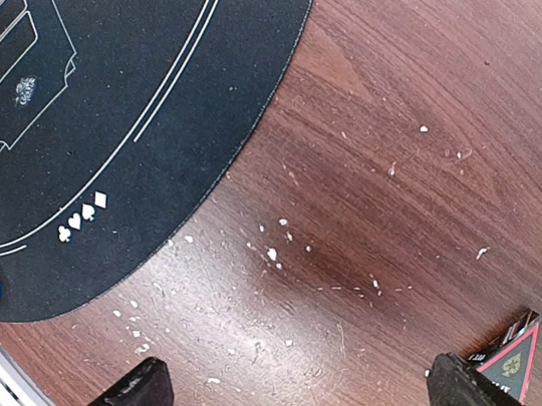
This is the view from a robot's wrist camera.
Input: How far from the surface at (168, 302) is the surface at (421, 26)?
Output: About 18.7 cm, straight-line.
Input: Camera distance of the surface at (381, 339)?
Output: Estimated at 14.9 cm.
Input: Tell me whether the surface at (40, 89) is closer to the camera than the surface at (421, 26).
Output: no
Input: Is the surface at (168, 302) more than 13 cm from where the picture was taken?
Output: yes
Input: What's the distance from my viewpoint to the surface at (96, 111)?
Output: Somewhere near 16.0 cm.
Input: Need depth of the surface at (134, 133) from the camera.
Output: The depth is 15.8 cm.
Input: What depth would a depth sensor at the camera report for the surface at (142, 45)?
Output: Around 15.6 cm.
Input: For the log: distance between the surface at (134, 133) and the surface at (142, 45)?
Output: Looks like 4.7 cm.
